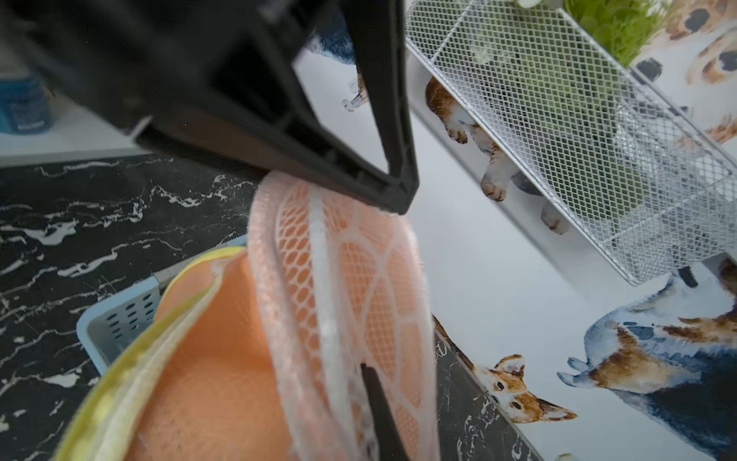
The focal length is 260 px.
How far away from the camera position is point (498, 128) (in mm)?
303

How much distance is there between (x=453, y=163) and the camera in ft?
1.517

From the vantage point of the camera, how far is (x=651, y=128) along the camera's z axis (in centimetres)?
24.4

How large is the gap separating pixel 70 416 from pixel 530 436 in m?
0.759

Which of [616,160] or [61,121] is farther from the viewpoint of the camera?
[61,121]

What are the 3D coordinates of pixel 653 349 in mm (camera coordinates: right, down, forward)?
(453, 165, 394)

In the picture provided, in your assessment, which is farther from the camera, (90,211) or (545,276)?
(545,276)

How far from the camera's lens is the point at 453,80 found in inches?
12.12

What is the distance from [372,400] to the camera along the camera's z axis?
0.241 feet

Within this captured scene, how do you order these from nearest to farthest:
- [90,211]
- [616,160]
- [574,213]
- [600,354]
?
[616,160], [574,213], [90,211], [600,354]

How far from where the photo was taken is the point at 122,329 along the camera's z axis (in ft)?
0.877

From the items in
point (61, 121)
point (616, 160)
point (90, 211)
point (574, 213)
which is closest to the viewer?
point (616, 160)

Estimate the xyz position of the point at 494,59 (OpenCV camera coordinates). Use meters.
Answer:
(0.149, -0.177, 0.281)

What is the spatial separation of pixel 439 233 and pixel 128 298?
47.7 centimetres

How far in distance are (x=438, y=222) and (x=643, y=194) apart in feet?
0.934

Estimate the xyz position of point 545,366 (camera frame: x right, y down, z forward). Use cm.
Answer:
(36.0, 23.7, 49.4)

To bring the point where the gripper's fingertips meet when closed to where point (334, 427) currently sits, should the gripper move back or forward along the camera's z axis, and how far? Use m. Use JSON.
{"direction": "back", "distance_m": 0.031}

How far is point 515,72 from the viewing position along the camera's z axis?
276 millimetres

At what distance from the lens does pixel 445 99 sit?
0.436 m

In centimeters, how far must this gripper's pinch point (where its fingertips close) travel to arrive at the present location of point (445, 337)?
55.6

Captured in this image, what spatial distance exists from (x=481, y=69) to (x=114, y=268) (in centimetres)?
48.9

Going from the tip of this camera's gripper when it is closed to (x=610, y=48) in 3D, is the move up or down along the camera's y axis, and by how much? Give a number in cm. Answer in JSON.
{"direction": "up", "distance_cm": 20.0}

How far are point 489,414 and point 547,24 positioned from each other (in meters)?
0.596

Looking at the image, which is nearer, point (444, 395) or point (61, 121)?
point (61, 121)

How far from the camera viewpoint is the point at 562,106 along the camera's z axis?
26.8 cm

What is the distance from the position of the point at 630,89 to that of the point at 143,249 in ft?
1.862

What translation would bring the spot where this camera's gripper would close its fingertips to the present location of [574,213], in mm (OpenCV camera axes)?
(246, -72, 197)
